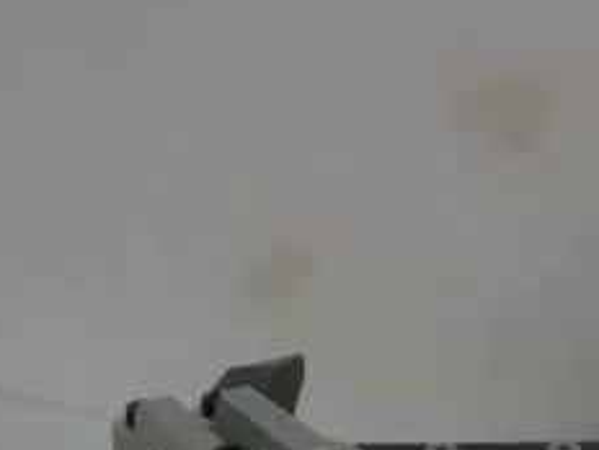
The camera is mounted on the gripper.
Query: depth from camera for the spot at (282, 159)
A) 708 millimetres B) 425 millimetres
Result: A
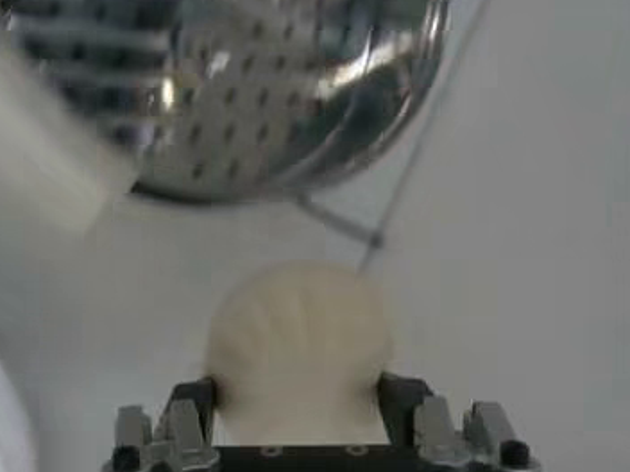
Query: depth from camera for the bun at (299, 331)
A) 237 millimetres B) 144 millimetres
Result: A
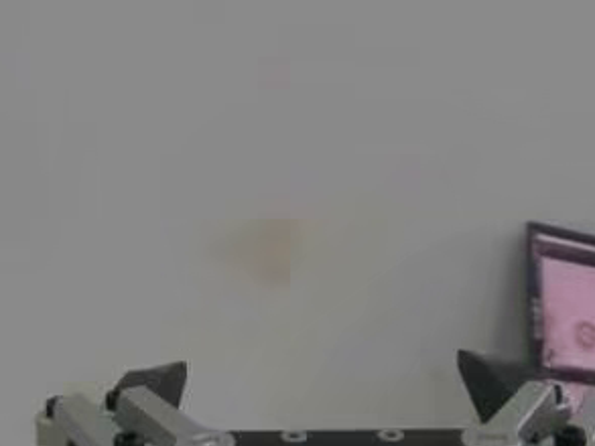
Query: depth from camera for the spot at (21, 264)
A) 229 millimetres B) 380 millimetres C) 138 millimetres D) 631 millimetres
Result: D
